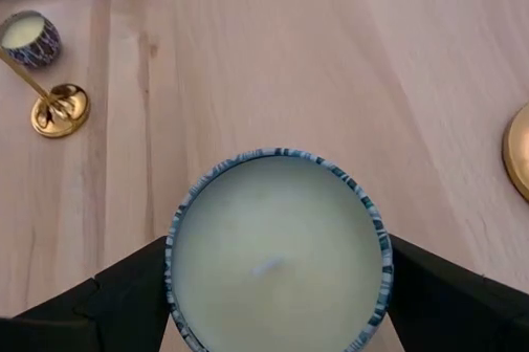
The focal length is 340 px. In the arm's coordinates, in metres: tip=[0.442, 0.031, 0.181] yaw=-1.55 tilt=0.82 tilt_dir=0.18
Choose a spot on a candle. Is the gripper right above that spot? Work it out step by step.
Candle: at (278, 259)
Where the gripper would land: (273, 248)
Gap right in the image ~ 0.003 m
Gap up in the image ~ -0.008 m
Image right, in the arm's axes = (cos(yaw), sin(yaw)) = (cos(-1.55), sin(-1.55)) = (0.021, -1.000)
Image up, in the arm's axes = (-sin(yaw), cos(yaw)) = (1.000, 0.021)
Move = gap right * image right + gap up * image up = 0.003 * (0.021, -1.000) + (-0.008) * (1.000, 0.021) = (-0.008, -0.003) m
New position = tip + move = (0.442, 0.031) + (-0.008, -0.003) = (0.434, 0.028) m
Distance to move = sqrt((-0.008)**2 + (-0.003)**2) = 0.009 m
Lined up (within 0.02 m)? 0.009 < 0.02, so yes
